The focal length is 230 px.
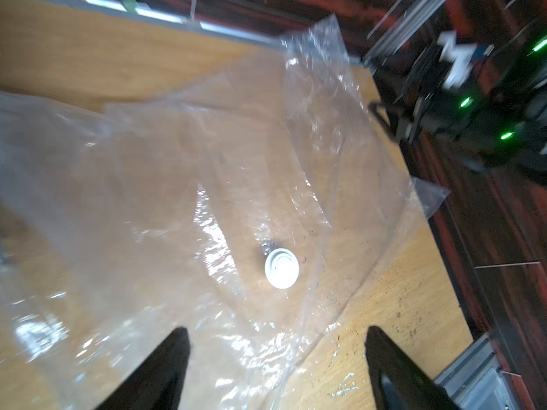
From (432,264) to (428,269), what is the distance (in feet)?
0.069

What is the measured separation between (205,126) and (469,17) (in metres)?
0.596

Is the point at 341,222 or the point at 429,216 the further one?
the point at 429,216

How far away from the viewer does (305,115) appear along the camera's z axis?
0.497 m

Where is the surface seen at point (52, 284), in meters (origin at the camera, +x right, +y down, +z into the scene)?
(-0.241, 0.081, 0.245)

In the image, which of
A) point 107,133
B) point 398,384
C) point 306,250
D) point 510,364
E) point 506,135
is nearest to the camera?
point 398,384

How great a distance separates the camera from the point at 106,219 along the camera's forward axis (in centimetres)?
28.3

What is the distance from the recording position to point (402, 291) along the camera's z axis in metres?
0.480

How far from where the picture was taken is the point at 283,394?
1.050 feet

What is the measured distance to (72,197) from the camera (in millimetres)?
273

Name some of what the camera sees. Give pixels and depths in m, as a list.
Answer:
- vacuum bag [167, 170]: 0.333 m

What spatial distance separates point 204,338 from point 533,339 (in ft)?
2.177

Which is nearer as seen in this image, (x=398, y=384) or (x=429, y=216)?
(x=398, y=384)

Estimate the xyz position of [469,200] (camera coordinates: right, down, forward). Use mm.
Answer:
(457, -10, 543)

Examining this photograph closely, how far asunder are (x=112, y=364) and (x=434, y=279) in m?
0.620

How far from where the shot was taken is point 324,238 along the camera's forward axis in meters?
0.427

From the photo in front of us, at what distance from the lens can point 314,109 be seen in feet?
1.695

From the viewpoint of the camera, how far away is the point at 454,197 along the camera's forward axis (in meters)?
0.567
